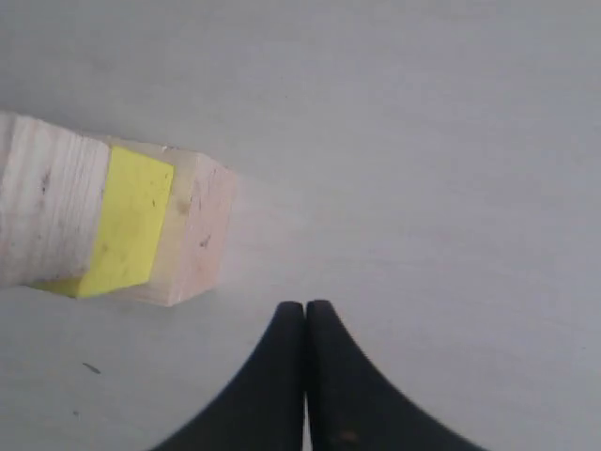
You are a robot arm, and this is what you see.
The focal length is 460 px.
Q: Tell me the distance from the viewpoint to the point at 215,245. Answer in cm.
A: around 29.2 cm
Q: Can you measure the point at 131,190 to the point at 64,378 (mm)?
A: around 196 mm
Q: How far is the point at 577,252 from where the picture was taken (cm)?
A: around 28.6 cm
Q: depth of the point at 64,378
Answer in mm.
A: around 318 mm
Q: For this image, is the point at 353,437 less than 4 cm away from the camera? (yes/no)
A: no
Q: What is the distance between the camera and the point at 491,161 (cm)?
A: around 29.7 cm
